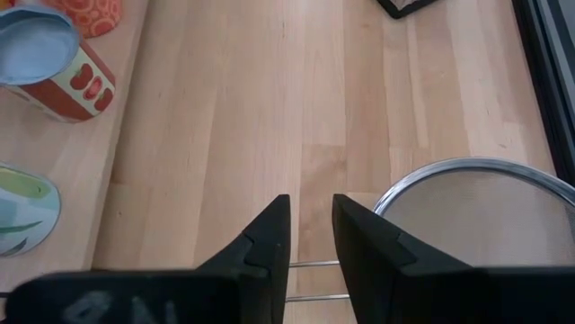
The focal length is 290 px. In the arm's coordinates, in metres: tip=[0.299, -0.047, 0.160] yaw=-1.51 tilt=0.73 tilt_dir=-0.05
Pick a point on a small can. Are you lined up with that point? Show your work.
Small can: pixel (57, 75)
Spot straight below the gripper: (280, 247)
Gap right in the picture ≈ -0.158 m
Gap up in the picture ≈ 0.101 m
Picture right, in the arm's axes = (cos(yaw), sin(yaw)) = (cos(-1.51), sin(-1.51)) = (0.061, -0.998)
Picture up, in the arm's axes = (-sin(yaw), cos(yaw)) = (0.998, 0.061)
Move = gap right * picture right + gap up * picture up = -0.158 * (0.061, -0.998) + 0.101 * (0.998, 0.061) = (0.091, 0.164) m
Goal = tip + move = (0.299, -0.047) + (0.091, 0.164) = (0.390, 0.117) m
Length of the move = sqrt(0.091^2 + 0.164^2) = 0.188 m
Lined up (within 0.02 m)? 0.188 >= 0.02, so no
